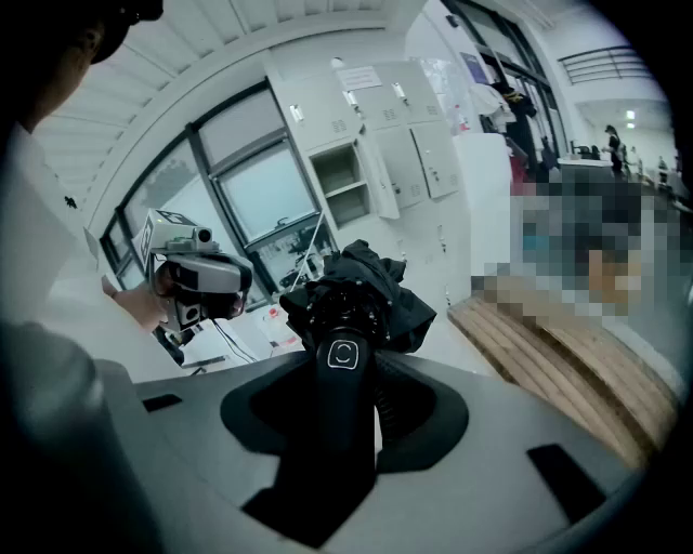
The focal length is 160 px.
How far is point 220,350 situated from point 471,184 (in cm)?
321.5

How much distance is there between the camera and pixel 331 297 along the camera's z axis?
0.363 ft

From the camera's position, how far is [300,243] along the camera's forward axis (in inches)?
65.76

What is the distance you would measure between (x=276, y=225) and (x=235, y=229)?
479 millimetres

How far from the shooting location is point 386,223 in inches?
34.15

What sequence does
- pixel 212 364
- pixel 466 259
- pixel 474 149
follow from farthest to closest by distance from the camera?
pixel 212 364 > pixel 466 259 > pixel 474 149

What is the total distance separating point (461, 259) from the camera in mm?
958

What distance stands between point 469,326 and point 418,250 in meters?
0.637

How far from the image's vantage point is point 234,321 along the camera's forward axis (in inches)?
50.79

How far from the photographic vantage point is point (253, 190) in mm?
1404

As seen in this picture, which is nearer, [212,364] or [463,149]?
[463,149]

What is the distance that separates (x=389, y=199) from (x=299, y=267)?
1.326 meters

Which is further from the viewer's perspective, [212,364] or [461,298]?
[212,364]

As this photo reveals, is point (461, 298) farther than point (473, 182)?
Yes

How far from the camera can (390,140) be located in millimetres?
667

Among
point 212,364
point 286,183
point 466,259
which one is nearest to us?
point 466,259

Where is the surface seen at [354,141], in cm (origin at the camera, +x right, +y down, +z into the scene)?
(3.7, -68.6, 69.1)

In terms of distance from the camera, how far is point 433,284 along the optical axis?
3.361 feet

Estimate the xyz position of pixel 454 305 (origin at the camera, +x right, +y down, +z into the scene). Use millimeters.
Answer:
(810, 224, 1102)

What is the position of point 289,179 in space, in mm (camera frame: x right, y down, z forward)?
(-551, -929, 1381)

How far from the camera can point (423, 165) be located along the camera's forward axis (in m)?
0.724

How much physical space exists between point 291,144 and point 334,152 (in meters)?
0.852

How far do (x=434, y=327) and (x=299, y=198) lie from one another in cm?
165.2
